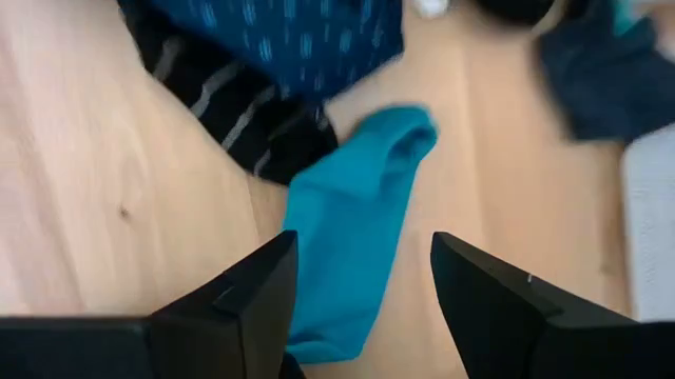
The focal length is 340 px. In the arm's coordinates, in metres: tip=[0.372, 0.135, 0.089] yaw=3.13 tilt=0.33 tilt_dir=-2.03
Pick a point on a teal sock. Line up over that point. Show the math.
Teal sock: at (353, 247)
Going straight down, the gripper lands at: (337, 216)
Offset right in the image ≈ 0.010 m
Offset up in the image ≈ -0.019 m
Image right, in the arm's axes = (cos(yaw), sin(yaw)) = (cos(3.13), sin(3.13)) = (-1.000, 0.012)
Image up, in the arm's axes = (-sin(yaw), cos(yaw)) = (-0.012, -1.000)
Move = offset right · image right + offset up · image up = 0.010 · (-1.000, 0.012) + (-0.019) · (-0.012, -1.000) = (-0.010, 0.019) m
Goal = tip + move = (0.372, 0.135) + (-0.010, 0.019) = (0.362, 0.154) m
Length of the move = √((-0.010)² + 0.019²) = 0.021 m
Lined up already (within 0.02 m)? 0.021 ≥ 0.02, so no
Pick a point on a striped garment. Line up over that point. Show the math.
Striped garment: at (237, 111)
Going straight down, the gripper lands at: (337, 216)
Offset right in the image ≈ -0.052 m
Offset up in the image ≈ 0.054 m
Image right, in the arm's axes = (cos(yaw), sin(yaw)) = (cos(3.13), sin(3.13)) = (-1.000, 0.012)
Image up, in the arm's axes = (-sin(yaw), cos(yaw)) = (-0.012, -1.000)
Move = offset right · image right + offset up · image up = -0.052 · (-1.000, 0.012) + 0.054 · (-0.012, -1.000) = (0.051, -0.055) m
Goal = tip + move = (0.372, 0.135) + (0.051, -0.055) = (0.423, 0.080) m
Length of the move = √(0.051² + (-0.055)²) = 0.075 m
Lined up already (within 0.02 m)? 0.075 ≥ 0.02, so no
